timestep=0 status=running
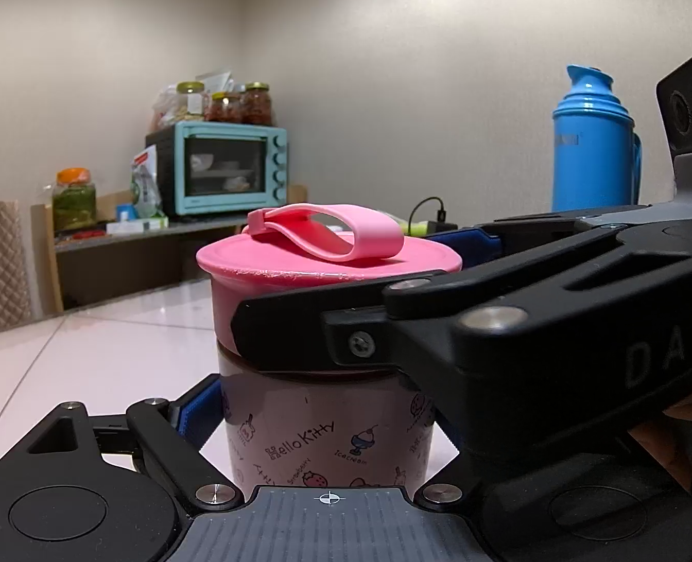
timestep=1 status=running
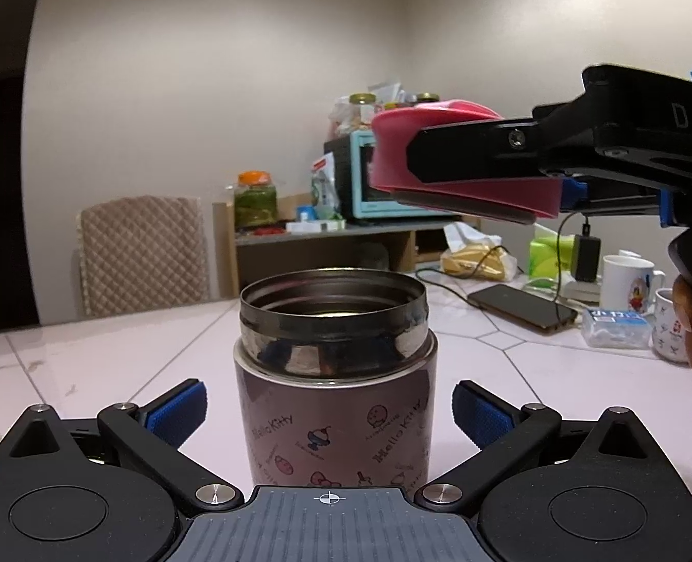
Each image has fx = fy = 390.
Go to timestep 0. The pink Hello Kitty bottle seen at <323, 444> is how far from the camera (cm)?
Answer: 10.0
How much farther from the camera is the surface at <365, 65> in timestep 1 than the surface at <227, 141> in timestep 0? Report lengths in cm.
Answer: 27.3
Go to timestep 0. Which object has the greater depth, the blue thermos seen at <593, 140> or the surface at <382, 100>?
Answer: surface at <382, 100>
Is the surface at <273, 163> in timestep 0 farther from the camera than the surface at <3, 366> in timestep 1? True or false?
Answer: True.
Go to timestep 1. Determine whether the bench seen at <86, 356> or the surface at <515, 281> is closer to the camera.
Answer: bench seen at <86, 356>
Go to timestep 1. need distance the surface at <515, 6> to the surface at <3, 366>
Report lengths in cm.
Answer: 158.4
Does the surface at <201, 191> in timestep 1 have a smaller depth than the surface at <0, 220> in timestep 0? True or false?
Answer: False.
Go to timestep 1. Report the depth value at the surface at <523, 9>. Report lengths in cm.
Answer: 93.9
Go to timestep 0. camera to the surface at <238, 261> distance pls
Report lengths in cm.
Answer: 9.9
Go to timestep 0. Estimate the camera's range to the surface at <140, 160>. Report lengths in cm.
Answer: 97.9
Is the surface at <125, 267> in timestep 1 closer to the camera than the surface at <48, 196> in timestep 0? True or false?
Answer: False.
